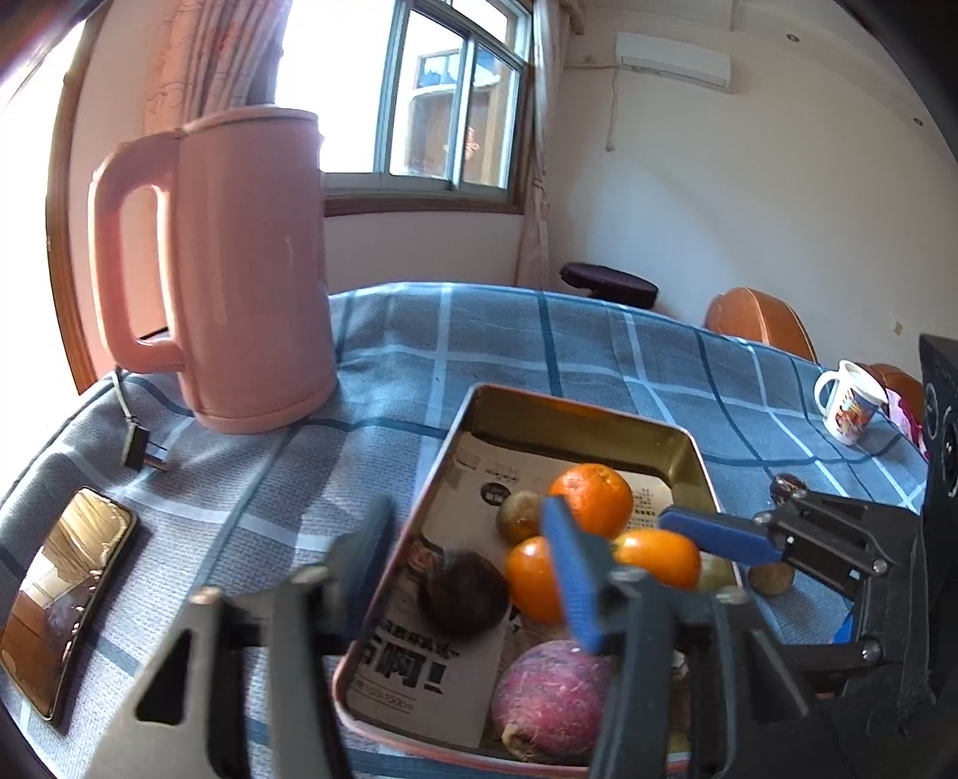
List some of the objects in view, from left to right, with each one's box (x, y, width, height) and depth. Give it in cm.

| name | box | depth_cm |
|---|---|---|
| pink electric kettle | [89, 107, 247, 326] | 21.6 |
| metal tray | [333, 385, 409, 391] | 23.8 |
| newspaper | [347, 433, 325, 316] | 11.2 |
| dark brown round fruit | [419, 551, 91, 87] | 12.8 |
| orange fruit | [505, 536, 59, 89] | 13.5 |
| orange fruit | [549, 463, 84, 76] | 17.2 |
| dark purple stool | [560, 262, 99, 47] | 184.5 |
| brown leather chair | [704, 288, 114, 75] | 111.8 |

